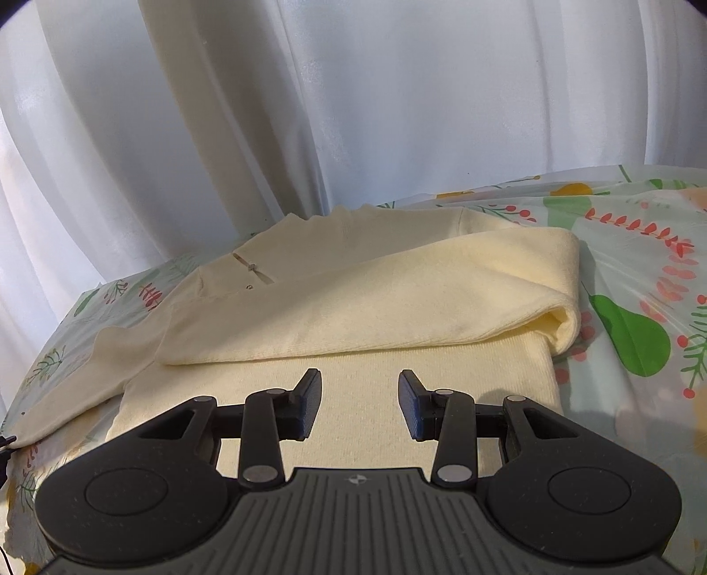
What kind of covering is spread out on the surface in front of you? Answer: A pale cloth with a plant print
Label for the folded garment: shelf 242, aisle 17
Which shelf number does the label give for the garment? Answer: Shelf 242
i need the depth for the spot at <581, 63> Answer: 10.4 in
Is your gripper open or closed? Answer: Open
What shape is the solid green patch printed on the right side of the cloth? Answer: It is a rounded, roughly oval shape.
Is the spot at <388, 136> more distant from the camera than 7 in? Answer: Yes
Estimate the distance between the camera and the spot at <374, 97>. Answer: 13.8 in
How far away does the spot at <620, 304> sit from the point where this was shot? Answer: 7.8 in
